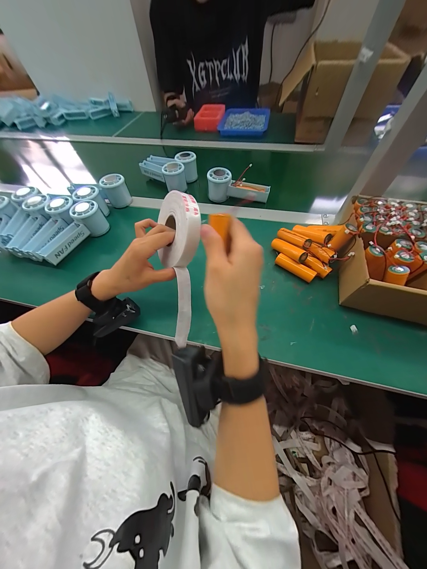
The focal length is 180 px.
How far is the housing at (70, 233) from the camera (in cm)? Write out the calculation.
Endpoints: (39, 254), (102, 213)
Physical size ≈ 16.1 cm
Size in pixels = √((102 − 39)² + (254 − 213)²) = 75 px
Depth = focal length × physical size ÷ size in pixels = 180 × 16.1 ÷ 75 = 38.6 cm
